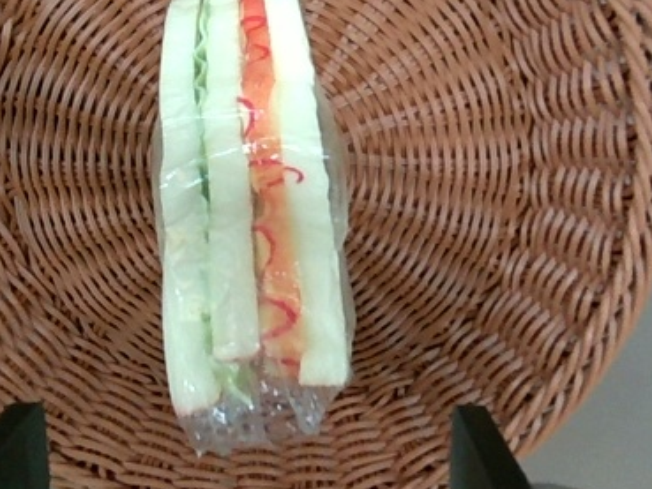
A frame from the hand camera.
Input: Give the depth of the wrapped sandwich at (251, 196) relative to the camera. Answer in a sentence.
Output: The wrapped sandwich at (251, 196) appears at a camera distance of 19.3 centimetres.
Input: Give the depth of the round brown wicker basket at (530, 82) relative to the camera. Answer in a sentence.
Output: The round brown wicker basket at (530, 82) appears at a camera distance of 26.7 centimetres.
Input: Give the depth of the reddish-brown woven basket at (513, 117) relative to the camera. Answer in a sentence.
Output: The reddish-brown woven basket at (513, 117) appears at a camera distance of 27.3 centimetres.
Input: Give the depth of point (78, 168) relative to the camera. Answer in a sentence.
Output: Point (78, 168) appears at a camera distance of 27.5 centimetres.
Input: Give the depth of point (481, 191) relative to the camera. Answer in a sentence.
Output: Point (481, 191) appears at a camera distance of 27.9 centimetres.
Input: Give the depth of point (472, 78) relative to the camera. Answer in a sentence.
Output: Point (472, 78) appears at a camera distance of 26.6 centimetres.
